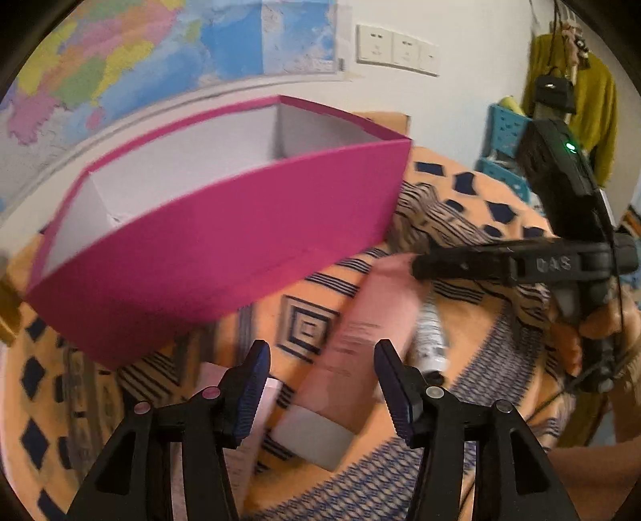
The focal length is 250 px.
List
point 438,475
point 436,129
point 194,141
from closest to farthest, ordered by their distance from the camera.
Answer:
point 438,475 < point 194,141 < point 436,129

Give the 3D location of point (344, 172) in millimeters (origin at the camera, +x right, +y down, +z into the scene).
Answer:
(14, -70, 146)

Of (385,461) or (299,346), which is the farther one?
(299,346)

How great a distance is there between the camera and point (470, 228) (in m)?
0.253

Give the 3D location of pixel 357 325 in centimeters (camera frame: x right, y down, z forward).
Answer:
(2.2, 2.6, 14.9)

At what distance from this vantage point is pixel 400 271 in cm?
17.9

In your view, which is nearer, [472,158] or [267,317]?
[267,317]

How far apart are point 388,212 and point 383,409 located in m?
0.159

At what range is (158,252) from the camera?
4.31 inches

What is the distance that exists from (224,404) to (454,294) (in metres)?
0.192

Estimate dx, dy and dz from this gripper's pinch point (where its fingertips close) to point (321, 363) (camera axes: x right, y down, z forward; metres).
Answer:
(0.000, 0.012, 0.006)

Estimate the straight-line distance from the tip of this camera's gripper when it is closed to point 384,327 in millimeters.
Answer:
42

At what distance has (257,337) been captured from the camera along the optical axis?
169 mm

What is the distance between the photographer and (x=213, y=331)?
0.560 feet

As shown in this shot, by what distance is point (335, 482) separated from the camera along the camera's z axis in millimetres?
105

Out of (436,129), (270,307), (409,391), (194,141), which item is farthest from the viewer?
(436,129)

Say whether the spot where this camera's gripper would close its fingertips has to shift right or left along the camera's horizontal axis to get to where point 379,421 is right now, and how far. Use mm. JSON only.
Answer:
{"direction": "right", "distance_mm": 35}

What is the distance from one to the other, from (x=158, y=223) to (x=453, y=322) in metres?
0.207

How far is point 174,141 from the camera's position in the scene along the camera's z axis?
24.0 cm

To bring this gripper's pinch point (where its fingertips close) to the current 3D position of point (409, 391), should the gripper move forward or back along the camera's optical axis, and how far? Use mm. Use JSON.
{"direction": "back", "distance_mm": 54}

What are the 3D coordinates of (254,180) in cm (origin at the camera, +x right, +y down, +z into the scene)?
(-3.5, -5.2, 11.6)

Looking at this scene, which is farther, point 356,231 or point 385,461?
point 356,231

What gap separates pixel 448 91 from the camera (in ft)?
1.425

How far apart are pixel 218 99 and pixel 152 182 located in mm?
161

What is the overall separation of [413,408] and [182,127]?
0.359 meters

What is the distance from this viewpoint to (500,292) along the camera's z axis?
0.183 meters

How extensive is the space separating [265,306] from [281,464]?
4.52 inches
